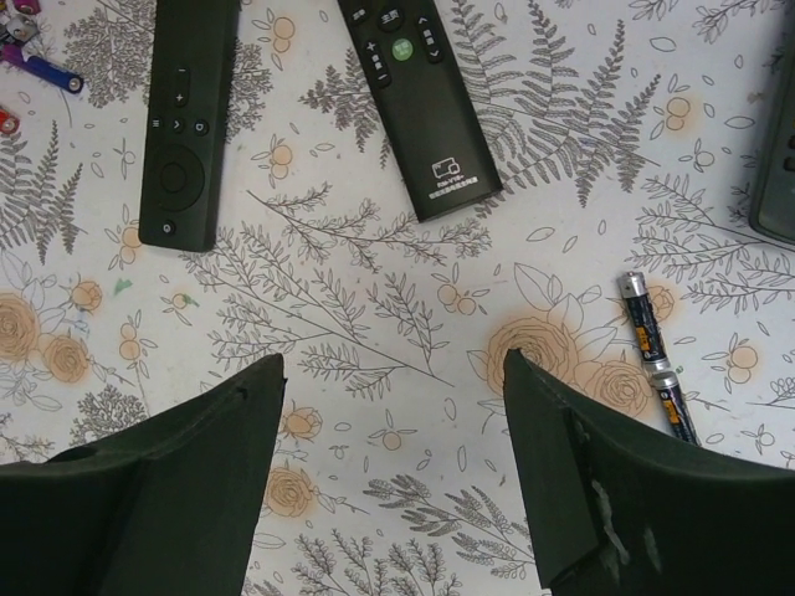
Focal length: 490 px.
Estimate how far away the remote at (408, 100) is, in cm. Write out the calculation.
Actual span ≈ 3.8 cm
Endpoints: (379, 111), (462, 81)
Span in pixels = √((462 − 379)² + (111 − 81)²) = 88 px
Depth = focal length × actual span ÷ span in pixels = 490 × 3.8 ÷ 88 = 21.2 cm
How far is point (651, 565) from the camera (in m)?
0.07
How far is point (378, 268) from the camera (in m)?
0.23
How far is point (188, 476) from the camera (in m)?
0.08
